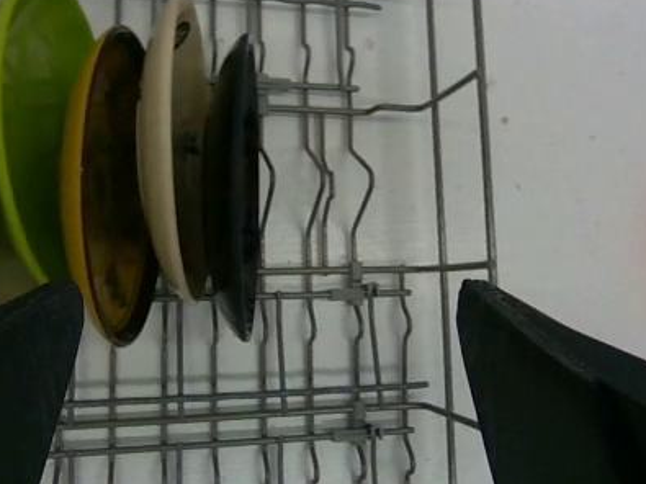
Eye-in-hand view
Prompt: Which direction, right or left, would you tug the lime green plate located at (43, 38) to get it farther from the middle of the image?
Response: left

Prompt: To push the lime green plate located at (43, 38) aside, should the gripper travel along the right or left part of the frame?
Response: left

